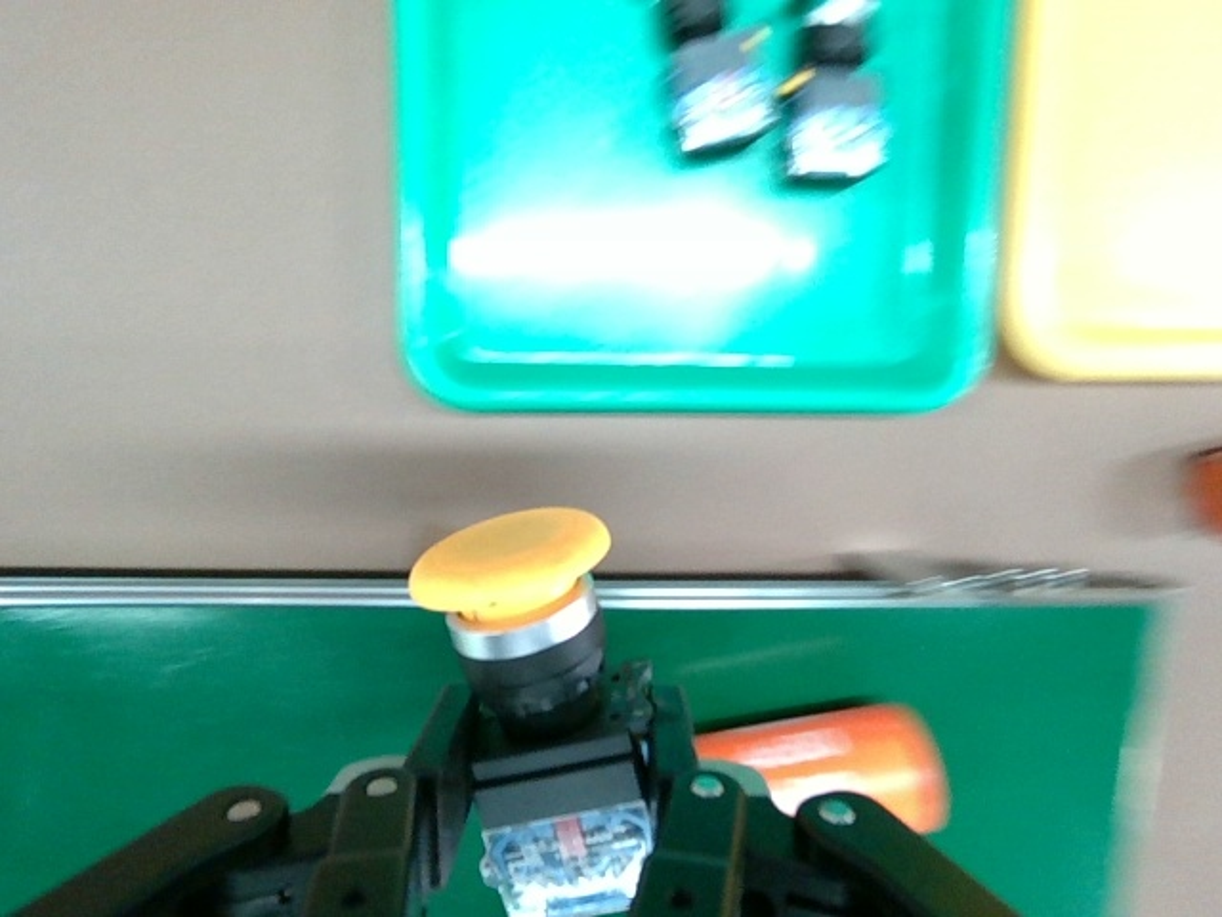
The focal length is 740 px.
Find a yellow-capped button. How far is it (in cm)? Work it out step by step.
Position in the image: (512, 566)
Opposite edges: (410, 574), (602, 558)
Size in pixels = sqrt((602 - 410)^2 + (574 - 558)^2) = 193 px
Real size ≈ 3.8 cm
Distance = focal length * real size / size in pixels = 740 * 3.8 / 193 = 14.6 cm
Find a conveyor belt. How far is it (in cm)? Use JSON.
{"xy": [174, 726], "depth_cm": 27.2}
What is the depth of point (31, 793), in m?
0.271
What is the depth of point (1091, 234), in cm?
34.5
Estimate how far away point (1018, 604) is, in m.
0.295
